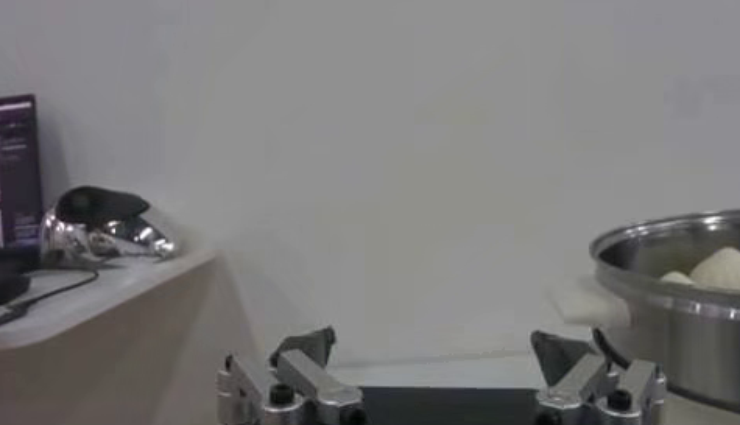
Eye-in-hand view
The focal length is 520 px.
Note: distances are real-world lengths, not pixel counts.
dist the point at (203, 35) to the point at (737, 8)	29.7 inches.
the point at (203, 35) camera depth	31.7 inches.
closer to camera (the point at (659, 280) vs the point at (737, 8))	The point at (659, 280).
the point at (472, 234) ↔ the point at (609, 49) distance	12.5 inches.
